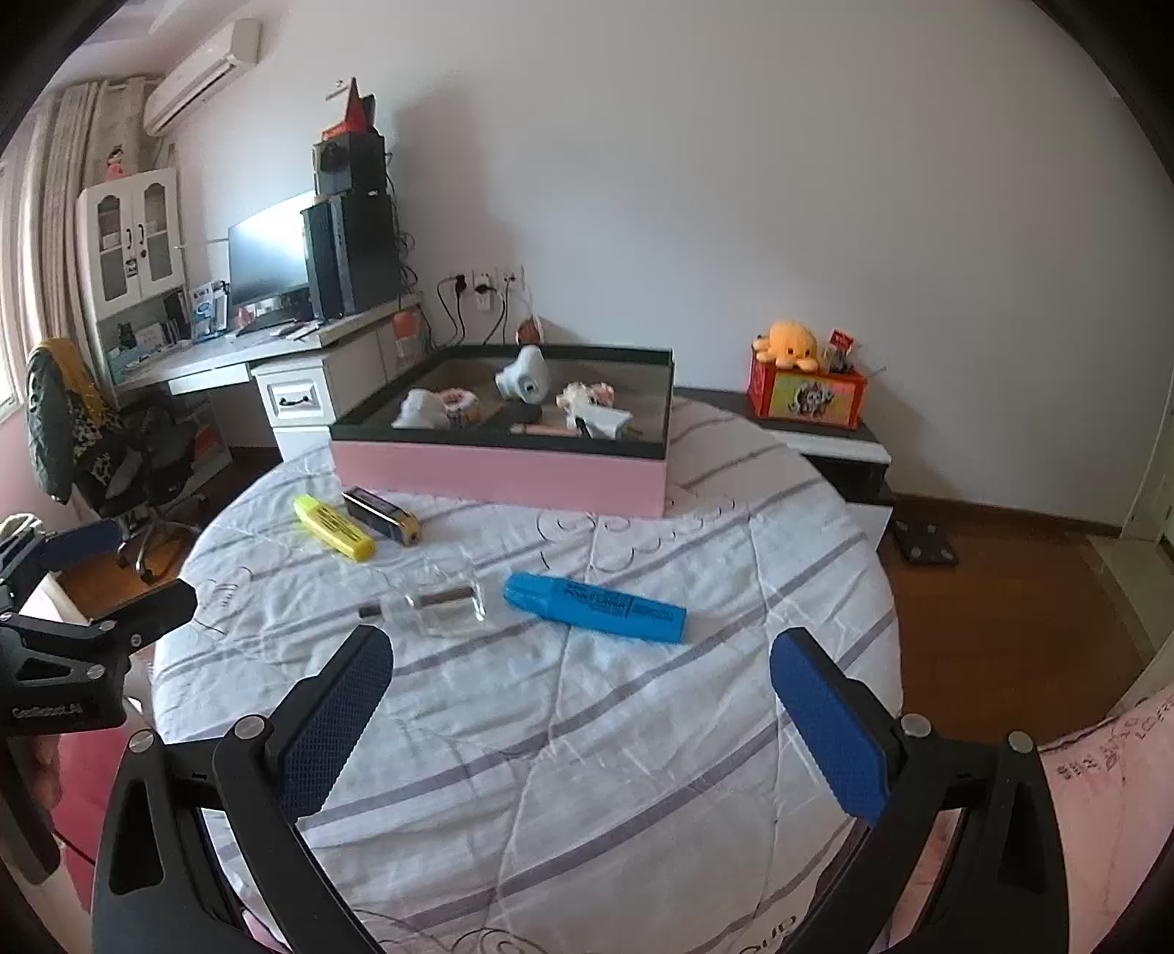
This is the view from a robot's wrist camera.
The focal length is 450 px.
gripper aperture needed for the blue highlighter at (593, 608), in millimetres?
24 millimetres
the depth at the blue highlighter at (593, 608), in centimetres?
23.2 centimetres
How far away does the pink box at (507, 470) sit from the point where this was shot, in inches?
12.6 inches
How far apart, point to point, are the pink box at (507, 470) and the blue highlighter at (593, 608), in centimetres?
13.1 centimetres
